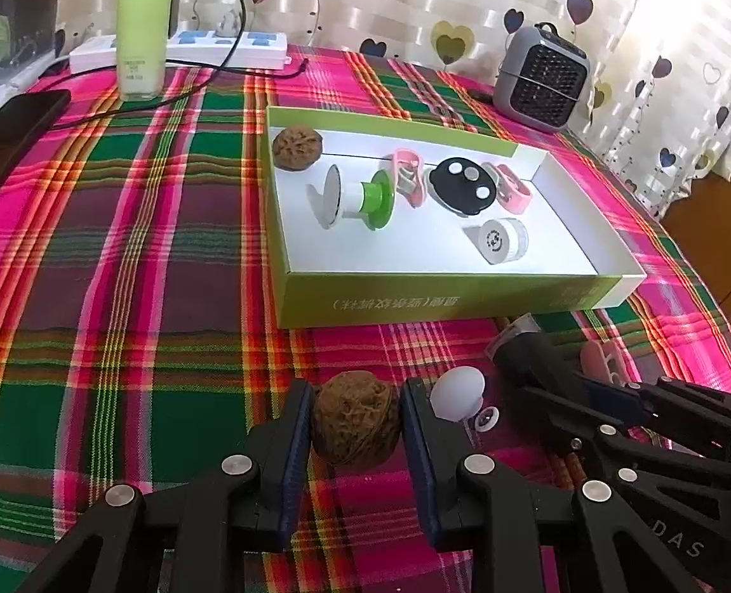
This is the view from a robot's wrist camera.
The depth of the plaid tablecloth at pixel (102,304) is 15 cm.
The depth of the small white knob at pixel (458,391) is 15 cm.
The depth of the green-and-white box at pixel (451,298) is 18 cm.
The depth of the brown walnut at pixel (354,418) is 10 cm.
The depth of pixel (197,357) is 15 cm.
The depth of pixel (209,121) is 26 cm.
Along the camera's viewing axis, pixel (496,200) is 28 cm out.
